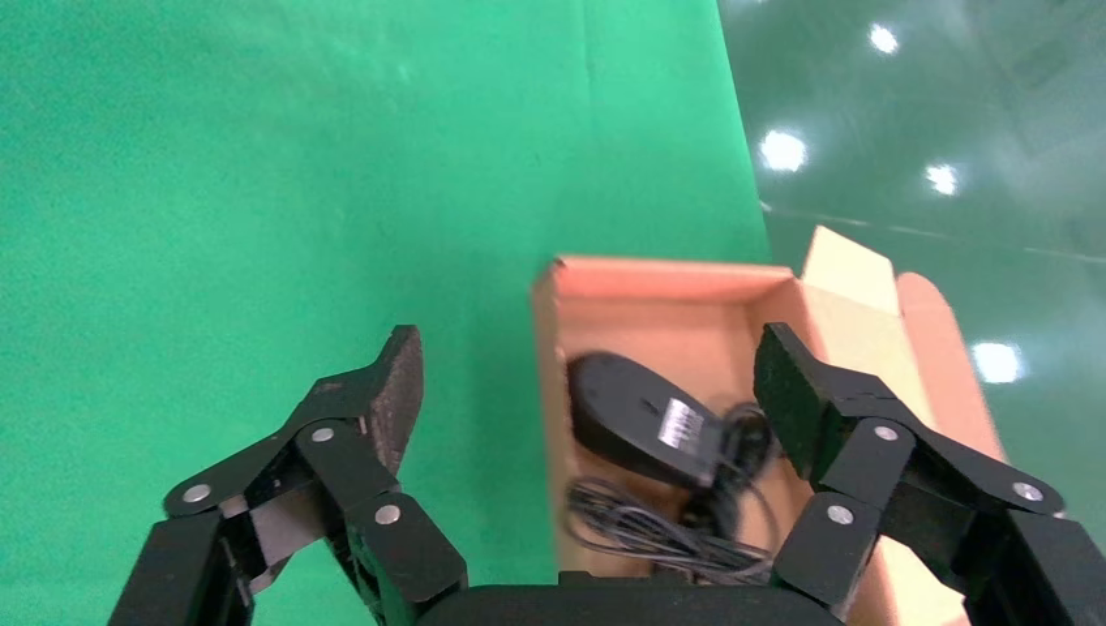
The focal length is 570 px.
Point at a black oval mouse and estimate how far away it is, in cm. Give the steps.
Location: (634, 414)
Endpoints: (568, 384), (718, 460)
Span in pixels = √((718 - 568)² + (460 - 384)²) = 168 px
True span ≈ 9.9 cm
Depth = focal length × true span / span in pixels = 570 × 9.9 / 168 = 33.6 cm
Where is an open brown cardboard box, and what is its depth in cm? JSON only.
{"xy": [554, 391], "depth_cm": 32.3}
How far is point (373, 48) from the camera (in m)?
0.392
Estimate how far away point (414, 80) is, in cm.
39.5
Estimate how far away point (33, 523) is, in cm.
24.2
